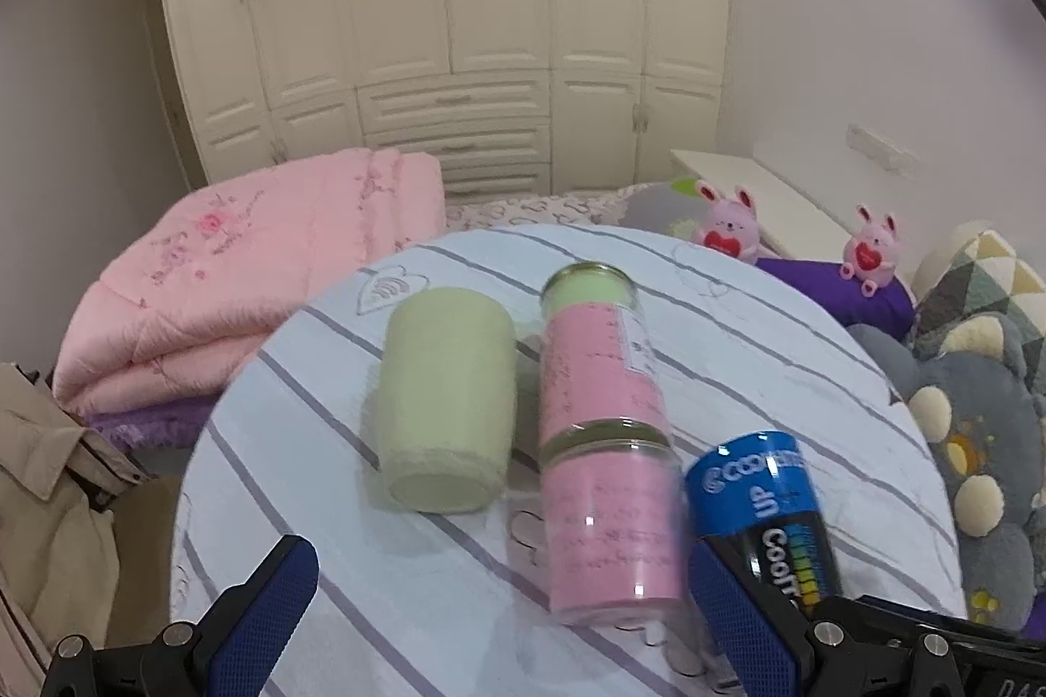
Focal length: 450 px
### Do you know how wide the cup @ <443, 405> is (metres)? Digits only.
0.073

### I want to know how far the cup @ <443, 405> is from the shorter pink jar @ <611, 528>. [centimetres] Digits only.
9.4

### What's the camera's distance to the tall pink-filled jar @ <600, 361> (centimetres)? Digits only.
21.5

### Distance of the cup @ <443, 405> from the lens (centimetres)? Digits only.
20.7

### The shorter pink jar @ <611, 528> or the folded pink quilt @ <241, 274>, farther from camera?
folded pink quilt

